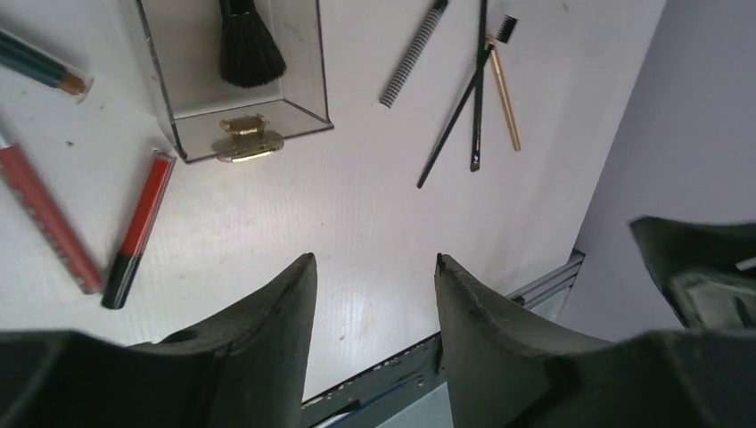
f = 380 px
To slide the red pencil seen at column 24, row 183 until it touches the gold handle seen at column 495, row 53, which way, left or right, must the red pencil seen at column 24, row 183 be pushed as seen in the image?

right

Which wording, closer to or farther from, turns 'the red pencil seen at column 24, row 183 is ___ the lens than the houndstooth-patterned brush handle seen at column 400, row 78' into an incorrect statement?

farther from

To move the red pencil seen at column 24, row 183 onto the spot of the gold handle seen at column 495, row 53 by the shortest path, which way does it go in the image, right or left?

right

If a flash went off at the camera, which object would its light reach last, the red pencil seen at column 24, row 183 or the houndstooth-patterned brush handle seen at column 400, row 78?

the houndstooth-patterned brush handle

